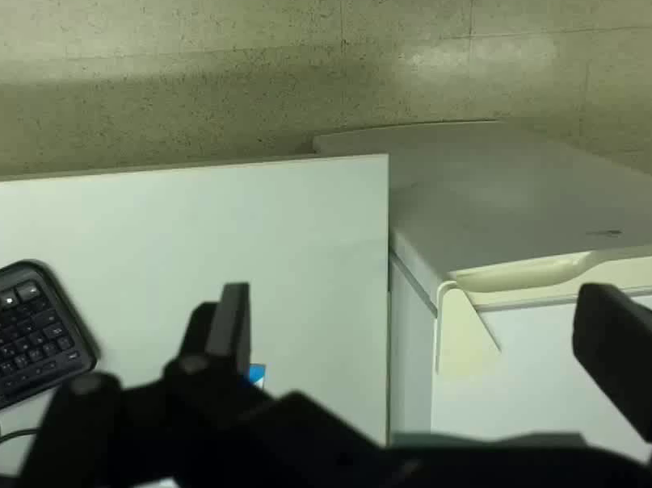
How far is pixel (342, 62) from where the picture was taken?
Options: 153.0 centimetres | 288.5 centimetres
153.0 centimetres

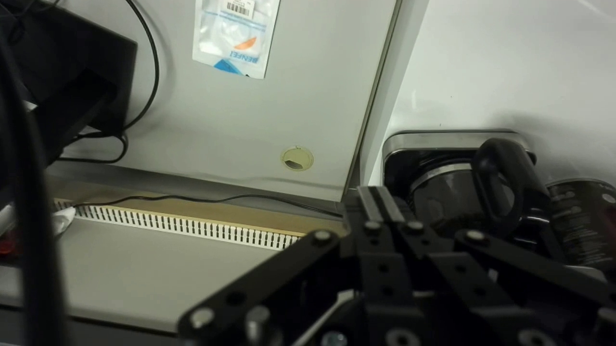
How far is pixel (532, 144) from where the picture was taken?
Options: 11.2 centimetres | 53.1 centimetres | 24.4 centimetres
53.1 centimetres

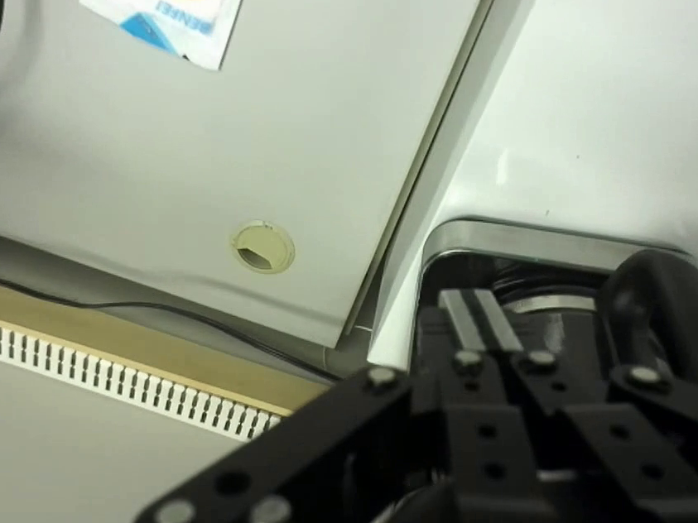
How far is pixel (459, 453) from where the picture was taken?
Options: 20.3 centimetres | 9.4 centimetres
9.4 centimetres

